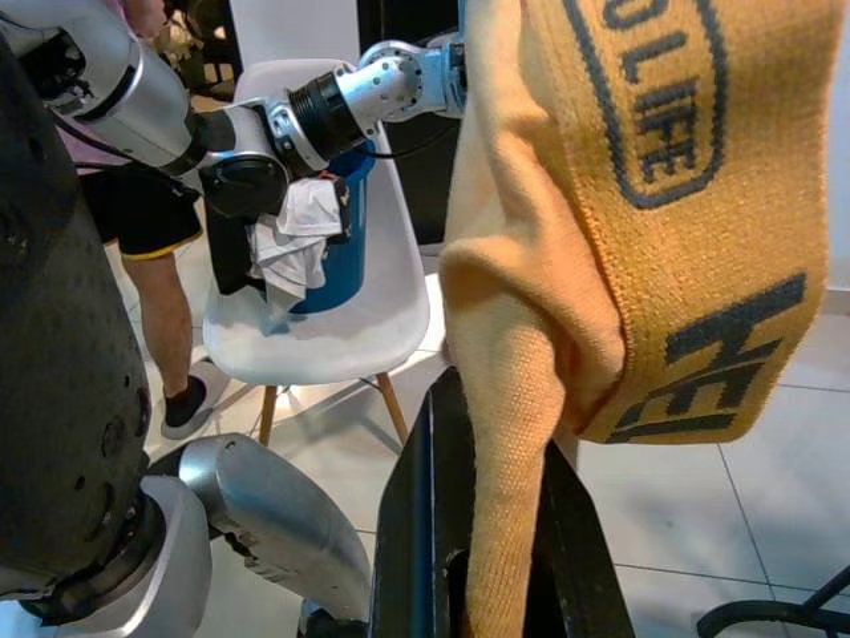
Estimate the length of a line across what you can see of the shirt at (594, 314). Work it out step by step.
True size: about 5.1 cm
Edges: (445, 305), (807, 328)
Size in pixels = sqrt((807 - 445)^2 + (328 - 305)^2) = 363 px
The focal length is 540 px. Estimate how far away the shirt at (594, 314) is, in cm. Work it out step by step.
Depth = focal length * true size / size in pixels = 540 * 5.1 / 363 = 7.6 cm
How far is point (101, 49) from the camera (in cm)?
27.5
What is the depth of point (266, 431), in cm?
98.7
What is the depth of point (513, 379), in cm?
6.5
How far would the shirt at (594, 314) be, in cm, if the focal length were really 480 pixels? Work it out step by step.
Depth = focal length * true size / size in pixels = 480 * 5.1 / 363 = 6.7 cm
